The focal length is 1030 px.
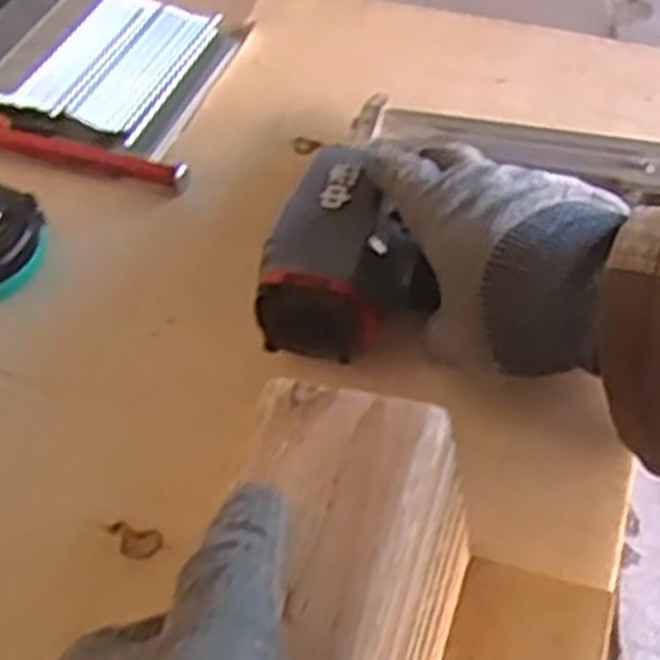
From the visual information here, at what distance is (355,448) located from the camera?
1.134 feet

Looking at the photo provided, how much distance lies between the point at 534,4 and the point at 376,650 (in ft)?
4.460

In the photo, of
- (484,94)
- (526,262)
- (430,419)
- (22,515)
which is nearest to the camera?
(430,419)

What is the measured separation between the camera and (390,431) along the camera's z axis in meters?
0.346

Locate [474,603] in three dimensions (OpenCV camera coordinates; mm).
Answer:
(59, 110, 424)

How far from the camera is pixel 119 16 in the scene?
0.651m

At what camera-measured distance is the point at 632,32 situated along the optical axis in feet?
4.777

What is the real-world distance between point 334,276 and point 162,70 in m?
0.226

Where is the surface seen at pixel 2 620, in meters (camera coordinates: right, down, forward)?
(-0.134, 0.119, 0.452)

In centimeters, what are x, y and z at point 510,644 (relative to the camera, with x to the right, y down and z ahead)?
(7.0, 12.2, 40.9)

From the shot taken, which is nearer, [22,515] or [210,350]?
[22,515]

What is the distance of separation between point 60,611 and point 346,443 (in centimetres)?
17.6

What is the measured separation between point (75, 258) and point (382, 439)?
0.903 ft

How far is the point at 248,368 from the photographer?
1.689 feet

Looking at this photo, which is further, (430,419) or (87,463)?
(87,463)

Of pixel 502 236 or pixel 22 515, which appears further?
pixel 22 515

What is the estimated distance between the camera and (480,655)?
408mm

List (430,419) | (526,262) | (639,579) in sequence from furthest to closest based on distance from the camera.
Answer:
(639,579) > (526,262) > (430,419)

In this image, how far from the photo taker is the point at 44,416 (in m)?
0.508

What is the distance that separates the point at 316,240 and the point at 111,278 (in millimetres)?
126

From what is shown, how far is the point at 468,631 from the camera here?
16.35 inches

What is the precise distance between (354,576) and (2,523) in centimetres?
21.7

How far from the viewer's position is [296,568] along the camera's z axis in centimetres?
32.4
